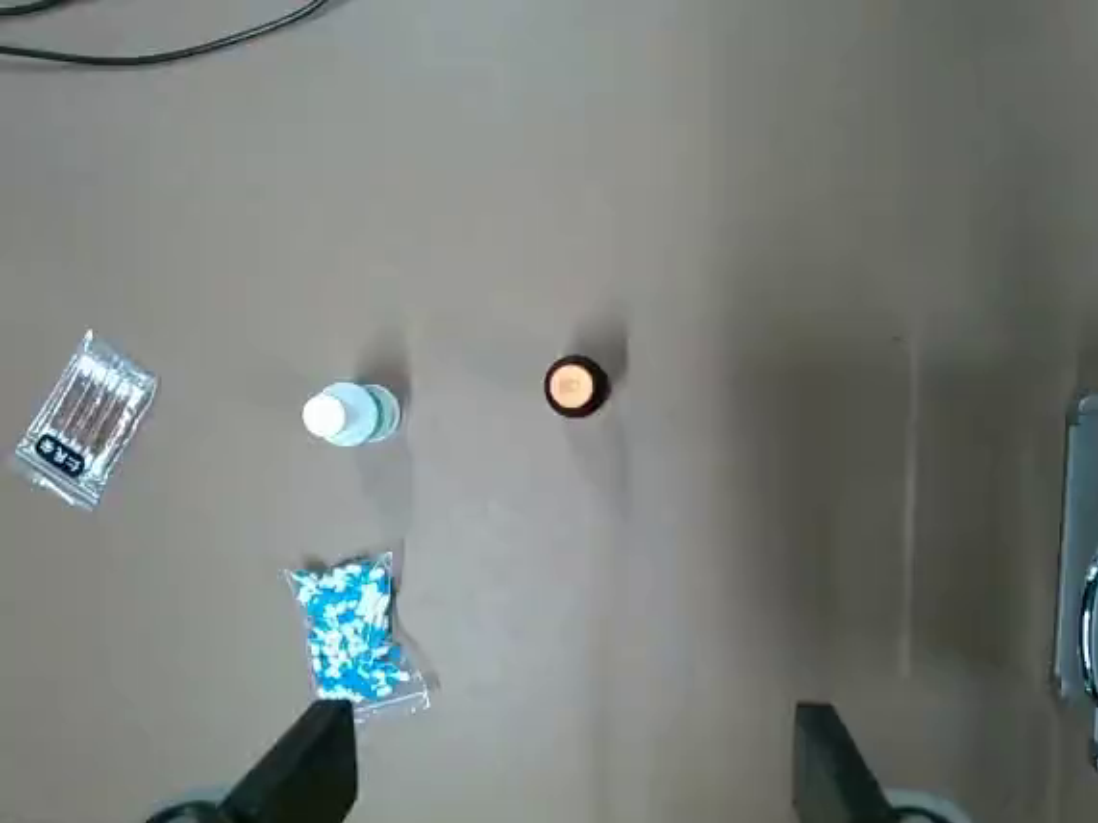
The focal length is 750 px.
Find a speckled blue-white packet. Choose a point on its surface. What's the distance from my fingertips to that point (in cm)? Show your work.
Where the fingertips would meet: pixel (579, 714), depth ≈ 15.6 cm
Speckled blue-white packet: pixel (360, 662), depth ≈ 62.0 cm
Forward = object depth - fingertip depth = 62.0 - 15.6 = 46.4 cm
Right of the fingertips ≈ -20.7 cm
Down from the fingertips ≈ 10.8 cm
Distance = √(forward² + right² + down²) = √(46.4² + (-20.7)² + 10.8²) = 51.9 cm
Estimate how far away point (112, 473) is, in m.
0.617
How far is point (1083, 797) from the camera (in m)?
0.621
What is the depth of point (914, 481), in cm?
60.1
